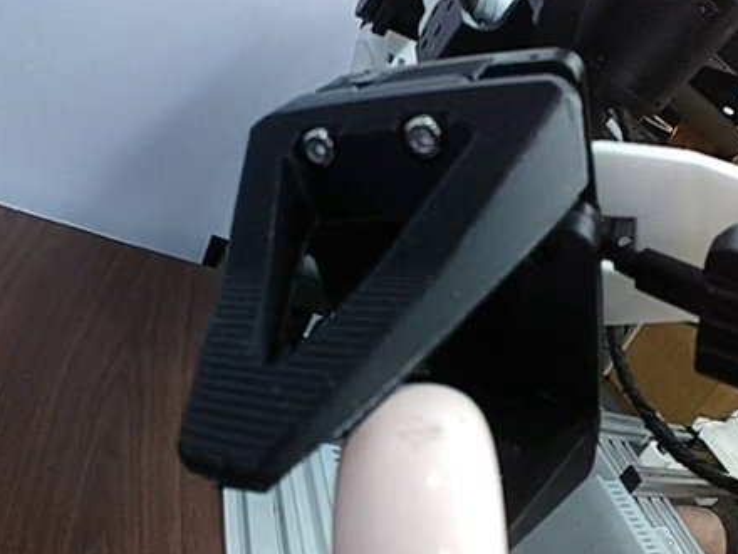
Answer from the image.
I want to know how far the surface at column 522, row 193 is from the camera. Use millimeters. 80 mm or so.
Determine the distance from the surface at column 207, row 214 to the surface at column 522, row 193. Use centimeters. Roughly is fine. I get 68 cm.
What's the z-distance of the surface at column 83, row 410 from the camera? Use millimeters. It's about 402 mm away.
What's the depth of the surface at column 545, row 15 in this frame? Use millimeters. Somewhere near 163 mm.
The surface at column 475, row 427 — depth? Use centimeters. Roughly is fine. Close to 7 cm.
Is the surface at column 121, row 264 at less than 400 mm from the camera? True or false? false
